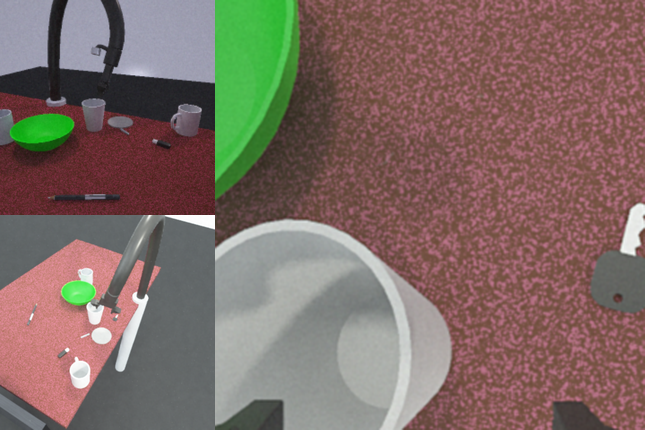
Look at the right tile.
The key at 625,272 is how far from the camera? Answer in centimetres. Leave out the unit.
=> 22.5
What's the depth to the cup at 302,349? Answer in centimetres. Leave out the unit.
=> 22.8
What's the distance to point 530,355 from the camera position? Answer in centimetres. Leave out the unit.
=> 23.1
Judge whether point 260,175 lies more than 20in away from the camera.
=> No
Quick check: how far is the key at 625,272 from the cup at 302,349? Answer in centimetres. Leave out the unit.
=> 13.8
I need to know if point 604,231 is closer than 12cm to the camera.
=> No
